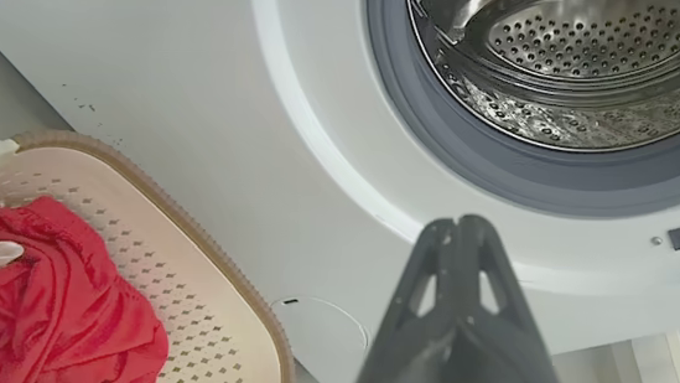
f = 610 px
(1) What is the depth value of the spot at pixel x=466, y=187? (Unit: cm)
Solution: 53.3
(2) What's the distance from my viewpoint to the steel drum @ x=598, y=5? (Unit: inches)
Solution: 29.9
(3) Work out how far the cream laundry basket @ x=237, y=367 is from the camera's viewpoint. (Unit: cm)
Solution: 57.3
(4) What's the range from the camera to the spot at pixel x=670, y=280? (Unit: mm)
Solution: 504
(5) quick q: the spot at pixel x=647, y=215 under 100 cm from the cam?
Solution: yes
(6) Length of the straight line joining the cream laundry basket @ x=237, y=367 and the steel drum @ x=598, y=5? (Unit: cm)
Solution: 61.7
